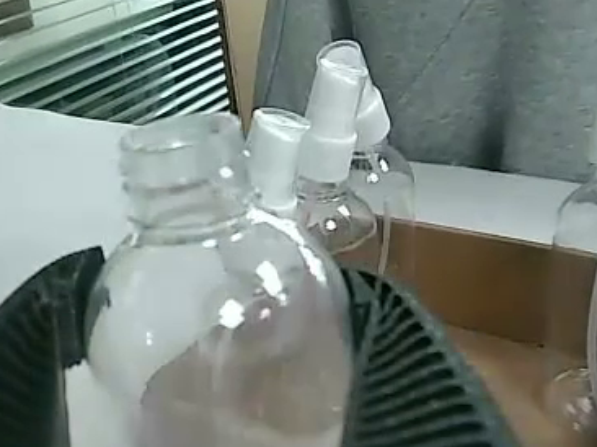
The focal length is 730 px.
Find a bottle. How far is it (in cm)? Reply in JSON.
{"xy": [221, 353], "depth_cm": 11.2}
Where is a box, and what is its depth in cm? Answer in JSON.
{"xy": [482, 283], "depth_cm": 34.5}
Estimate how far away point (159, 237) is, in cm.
11.5
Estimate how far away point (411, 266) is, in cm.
35.7
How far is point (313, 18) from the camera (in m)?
0.57
